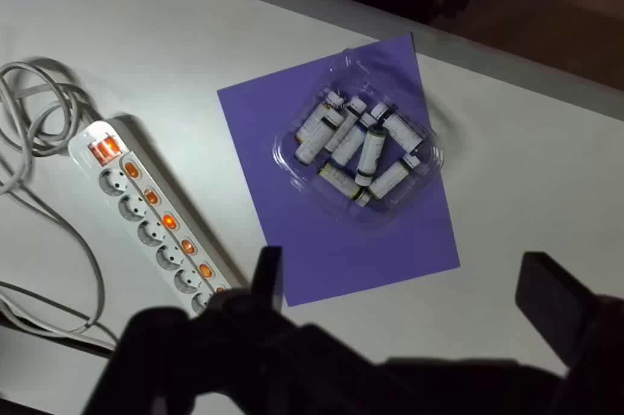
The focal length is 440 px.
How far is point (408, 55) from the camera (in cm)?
55.4
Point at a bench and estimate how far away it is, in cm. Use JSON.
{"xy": [533, 171], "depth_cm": 58.9}
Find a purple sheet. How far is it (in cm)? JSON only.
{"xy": [353, 256], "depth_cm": 63.5}
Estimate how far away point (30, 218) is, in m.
0.649
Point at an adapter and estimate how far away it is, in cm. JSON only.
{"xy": [159, 224], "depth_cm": 60.5}
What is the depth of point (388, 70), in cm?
56.0
